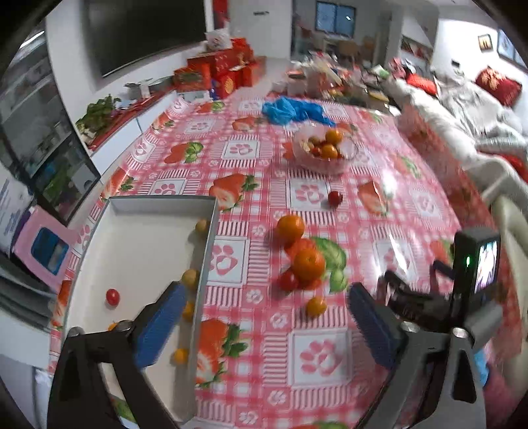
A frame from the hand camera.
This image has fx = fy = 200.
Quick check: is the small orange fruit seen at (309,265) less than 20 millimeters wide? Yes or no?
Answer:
no
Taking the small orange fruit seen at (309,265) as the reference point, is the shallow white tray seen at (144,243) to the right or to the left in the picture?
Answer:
left
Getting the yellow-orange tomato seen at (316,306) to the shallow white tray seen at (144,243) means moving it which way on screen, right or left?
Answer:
left
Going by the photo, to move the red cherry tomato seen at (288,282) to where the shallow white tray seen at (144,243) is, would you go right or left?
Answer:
left
